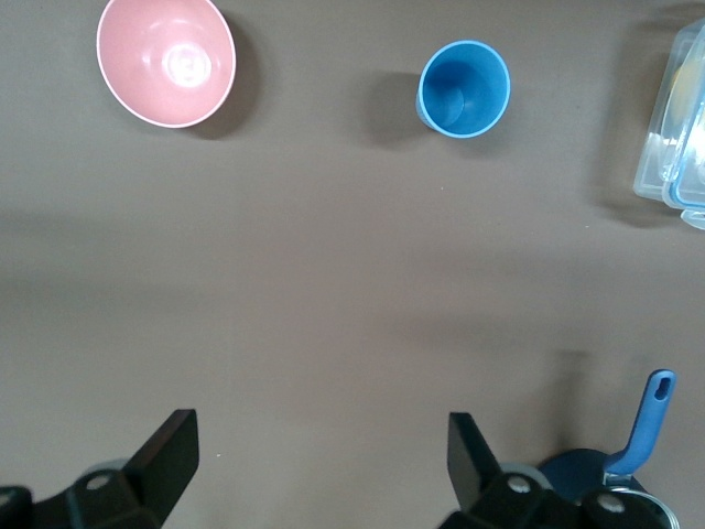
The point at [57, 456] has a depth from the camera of 0.519 meters.
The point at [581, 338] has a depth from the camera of 0.493 meters.
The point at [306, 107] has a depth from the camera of 0.425 meters.
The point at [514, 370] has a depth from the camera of 0.502 meters.
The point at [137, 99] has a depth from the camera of 0.385 meters.
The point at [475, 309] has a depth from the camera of 0.481 meters.
